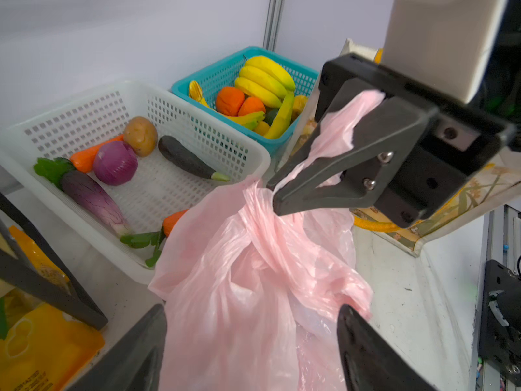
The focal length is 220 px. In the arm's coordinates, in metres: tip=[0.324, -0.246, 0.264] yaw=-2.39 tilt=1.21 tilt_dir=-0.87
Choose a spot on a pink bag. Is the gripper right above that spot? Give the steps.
Pink bag: pixel (257, 279)
Where the gripper would land: (227, 376)
Gap right in the image ≈ 0.005 m
Gap up in the image ≈ 0.023 m
Image right, in the arm's axes = (cos(yaw), sin(yaw)) = (cos(-2.39), sin(-2.39)) = (-0.731, -0.683)
Image up, in the arm's axes = (-sin(yaw), cos(yaw)) = (0.683, -0.731)
Move = gap right · image right + gap up · image up = 0.005 · (-0.731, -0.683) + 0.023 · (0.683, -0.731) = (0.012, -0.020) m
Target = tip + move = (0.324, -0.246) + (0.012, -0.020) = (0.336, -0.266) m
Distance to move = √(0.012² + (-0.020)²) = 0.023 m
Lined up (within 0.02 m)? 0.023 ≥ 0.02, so no
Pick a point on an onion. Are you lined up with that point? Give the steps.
Onion: pixel (115, 163)
Where the gripper would land: (227, 376)
Gap right in the image ≈ -0.207 m
Gap up in the image ≈ 0.256 m
Image right, in the arm's axes = (cos(yaw), sin(yaw)) = (cos(-2.39), sin(-2.39)) = (-0.731, -0.683)
Image up, in the arm's axes = (-sin(yaw), cos(yaw)) = (0.683, -0.731)
Move = gap right · image right + gap up · image up = -0.207 · (-0.731, -0.683) + 0.256 · (0.683, -0.731) = (0.326, -0.046) m
Target = tip + move = (0.324, -0.246) + (0.326, -0.046) = (0.650, -0.292) m
Distance to move = √(0.326² + (-0.046)²) = 0.329 m
Lined up (within 0.02 m)? 0.329 ≥ 0.02, so no
